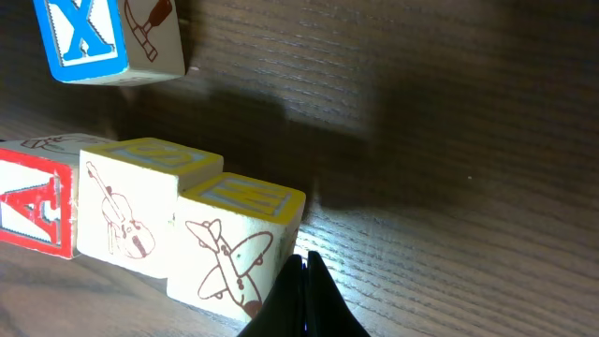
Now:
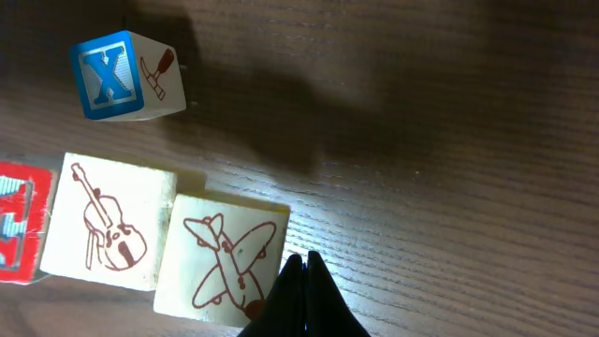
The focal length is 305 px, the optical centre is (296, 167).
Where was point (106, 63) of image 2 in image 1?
[78, 5]
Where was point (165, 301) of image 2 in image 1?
moved
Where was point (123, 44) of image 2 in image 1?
out of view
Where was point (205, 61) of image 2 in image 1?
[211, 15]
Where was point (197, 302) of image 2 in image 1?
moved
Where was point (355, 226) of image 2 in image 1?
[383, 235]
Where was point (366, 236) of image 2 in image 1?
[396, 248]
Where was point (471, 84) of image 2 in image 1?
[560, 67]
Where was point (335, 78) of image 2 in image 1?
[377, 48]
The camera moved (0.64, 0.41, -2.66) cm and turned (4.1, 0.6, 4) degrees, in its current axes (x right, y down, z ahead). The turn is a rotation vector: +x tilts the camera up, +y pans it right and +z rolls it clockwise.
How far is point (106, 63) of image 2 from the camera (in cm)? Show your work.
Same point in image 1: (78, 5)
Lens distortion: small
Corrected for the turn = (78, 5) rotated by (-4.1, -0.6, -4) degrees = (71, 46)
Parallax in x = 71 - 106 = -35 px
Pixels from centre = 71 - 296 = -225 px
Depth = (focal length × move right - pixels from centre × move ahead) / parallax = (305 × 0.64 - (-225) × (-2.66)) / (-35) = (195.2 - 598.5) / (-35) = -403.3 / (-35) = 11.5 cm
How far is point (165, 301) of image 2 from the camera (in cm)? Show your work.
Same point in image 1: it moved, so can't triangulate
Depth by eye ≈ 7.8 cm
